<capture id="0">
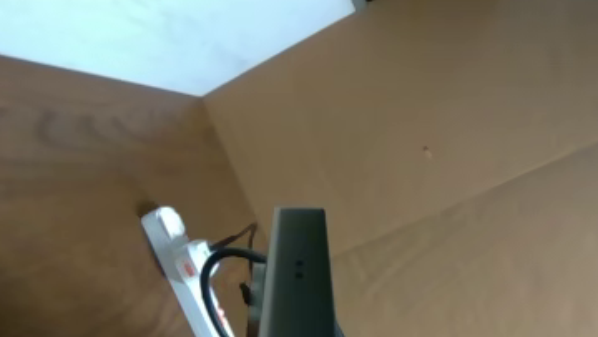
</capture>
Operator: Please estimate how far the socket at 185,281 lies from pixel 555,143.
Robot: 67.5cm
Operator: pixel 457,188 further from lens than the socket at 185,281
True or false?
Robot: true
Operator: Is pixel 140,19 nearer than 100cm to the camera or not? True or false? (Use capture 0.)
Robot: true
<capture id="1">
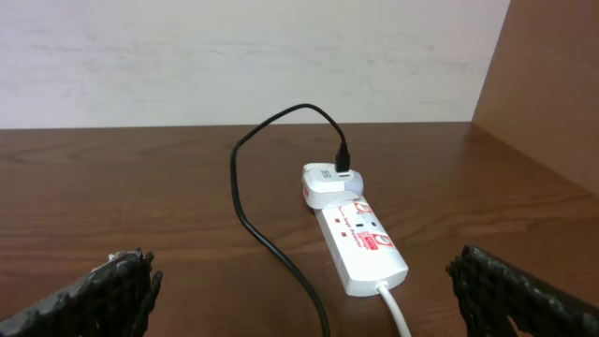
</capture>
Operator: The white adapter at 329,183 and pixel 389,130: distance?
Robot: 34.3cm
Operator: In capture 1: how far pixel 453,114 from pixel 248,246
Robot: 60.0cm
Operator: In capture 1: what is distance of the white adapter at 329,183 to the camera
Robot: 35.4cm
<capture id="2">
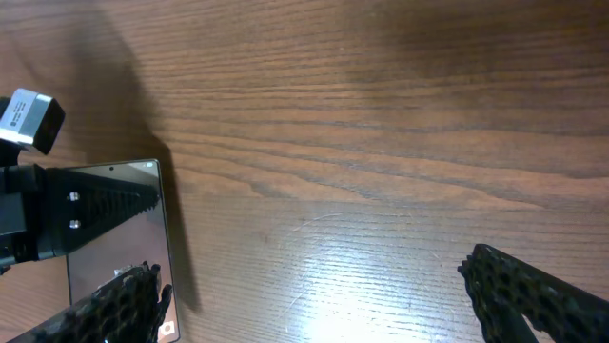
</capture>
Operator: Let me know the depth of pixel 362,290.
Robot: 23.6cm
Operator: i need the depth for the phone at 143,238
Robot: 28.2cm
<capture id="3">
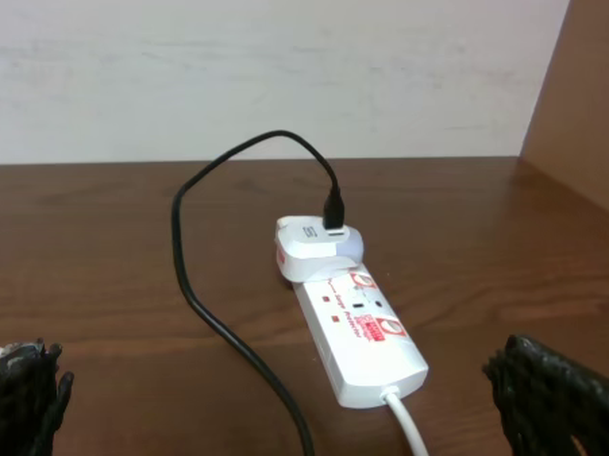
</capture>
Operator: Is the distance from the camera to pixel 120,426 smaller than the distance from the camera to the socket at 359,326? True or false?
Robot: true
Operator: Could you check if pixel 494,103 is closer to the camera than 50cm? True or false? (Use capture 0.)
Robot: false
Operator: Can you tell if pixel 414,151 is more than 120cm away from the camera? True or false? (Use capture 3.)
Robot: false
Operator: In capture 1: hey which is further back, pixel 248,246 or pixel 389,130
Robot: pixel 389,130
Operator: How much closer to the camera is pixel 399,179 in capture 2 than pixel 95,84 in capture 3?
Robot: 29.6cm
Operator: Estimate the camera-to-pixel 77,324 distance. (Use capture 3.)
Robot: 32.2cm
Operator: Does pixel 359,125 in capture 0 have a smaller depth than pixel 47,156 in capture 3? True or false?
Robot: false
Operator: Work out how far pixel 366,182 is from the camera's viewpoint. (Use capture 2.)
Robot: 23.4cm
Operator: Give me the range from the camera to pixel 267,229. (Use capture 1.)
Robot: 35.4cm
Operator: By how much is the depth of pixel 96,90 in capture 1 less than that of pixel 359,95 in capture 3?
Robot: 9.1cm
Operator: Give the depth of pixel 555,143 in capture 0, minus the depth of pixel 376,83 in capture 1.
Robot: 31.5cm
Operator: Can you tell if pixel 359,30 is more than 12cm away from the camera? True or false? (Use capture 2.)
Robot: true
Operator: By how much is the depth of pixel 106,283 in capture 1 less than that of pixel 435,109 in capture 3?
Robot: 59.5cm
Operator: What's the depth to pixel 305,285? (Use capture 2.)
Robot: 25.2cm
